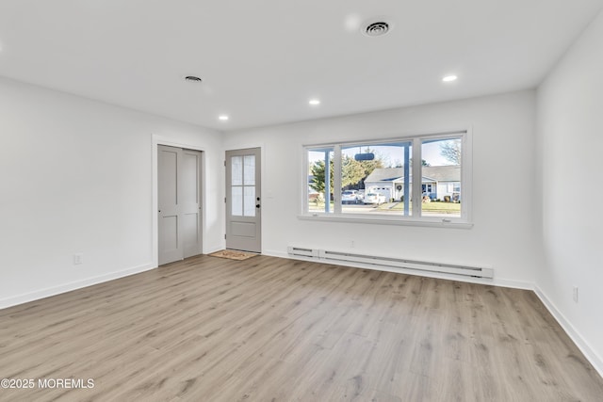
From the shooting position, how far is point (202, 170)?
5570mm

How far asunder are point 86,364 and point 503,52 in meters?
4.27

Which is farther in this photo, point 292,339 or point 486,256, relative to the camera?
point 486,256

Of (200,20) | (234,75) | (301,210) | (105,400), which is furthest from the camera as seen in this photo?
(301,210)

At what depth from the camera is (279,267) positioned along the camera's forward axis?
468cm

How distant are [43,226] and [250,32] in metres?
3.32

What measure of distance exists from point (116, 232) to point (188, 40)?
3064 mm

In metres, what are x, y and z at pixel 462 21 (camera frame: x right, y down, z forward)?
(1.18, -1.33, 2.10)

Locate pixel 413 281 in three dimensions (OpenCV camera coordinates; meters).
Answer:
(1.55, 1.12, 3.95)

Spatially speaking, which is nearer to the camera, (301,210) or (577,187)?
(577,187)

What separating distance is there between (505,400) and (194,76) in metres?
3.78

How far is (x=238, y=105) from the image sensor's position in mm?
4164

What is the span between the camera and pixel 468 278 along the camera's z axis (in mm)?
3871

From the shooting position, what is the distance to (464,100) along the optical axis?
3.90 metres

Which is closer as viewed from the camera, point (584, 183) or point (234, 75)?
point (584, 183)

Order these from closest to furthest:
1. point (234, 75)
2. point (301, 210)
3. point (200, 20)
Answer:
point (200, 20) → point (234, 75) → point (301, 210)

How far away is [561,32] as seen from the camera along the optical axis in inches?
88.7

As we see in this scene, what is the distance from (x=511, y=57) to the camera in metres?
2.69

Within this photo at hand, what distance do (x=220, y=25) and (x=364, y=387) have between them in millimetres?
2753

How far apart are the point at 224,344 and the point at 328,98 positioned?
10.3ft

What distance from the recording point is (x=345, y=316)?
9.45 ft

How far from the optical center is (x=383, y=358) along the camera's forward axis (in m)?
2.16

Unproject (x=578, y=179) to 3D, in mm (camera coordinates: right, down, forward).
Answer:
(2292, -180, 2363)
